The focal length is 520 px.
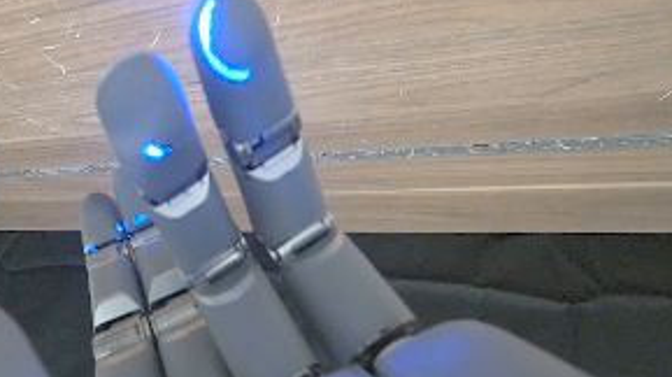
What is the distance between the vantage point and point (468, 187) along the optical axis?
51.0 centimetres

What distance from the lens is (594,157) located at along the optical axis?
0.44 m

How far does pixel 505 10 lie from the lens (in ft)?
0.90

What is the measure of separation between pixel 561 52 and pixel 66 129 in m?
0.32

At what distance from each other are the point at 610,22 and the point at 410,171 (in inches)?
7.86

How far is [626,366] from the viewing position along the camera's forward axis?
0.61m

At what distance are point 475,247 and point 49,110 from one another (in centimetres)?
49.2

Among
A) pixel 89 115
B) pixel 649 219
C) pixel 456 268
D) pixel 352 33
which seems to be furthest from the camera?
pixel 456 268

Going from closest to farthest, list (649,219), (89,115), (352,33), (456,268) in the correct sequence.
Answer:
1. (352,33)
2. (89,115)
3. (649,219)
4. (456,268)

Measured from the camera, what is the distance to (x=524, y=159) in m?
0.45

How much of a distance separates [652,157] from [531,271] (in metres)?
0.23

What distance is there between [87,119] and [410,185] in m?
0.28

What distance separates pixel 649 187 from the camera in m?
0.51

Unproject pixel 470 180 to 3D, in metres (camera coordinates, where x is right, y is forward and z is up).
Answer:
(0.106, 0.492, 0.002)

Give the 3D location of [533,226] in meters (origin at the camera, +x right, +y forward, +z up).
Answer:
(0.198, 0.628, -0.044)

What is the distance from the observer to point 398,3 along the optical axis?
266mm

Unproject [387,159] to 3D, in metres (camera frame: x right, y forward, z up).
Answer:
(0.035, 0.450, 0.018)

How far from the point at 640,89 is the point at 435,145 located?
4.67 inches

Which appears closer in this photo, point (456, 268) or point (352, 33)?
point (352, 33)

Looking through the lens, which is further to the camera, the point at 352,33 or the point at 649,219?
the point at 649,219

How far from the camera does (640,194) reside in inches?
20.66

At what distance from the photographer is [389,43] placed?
11.57 inches
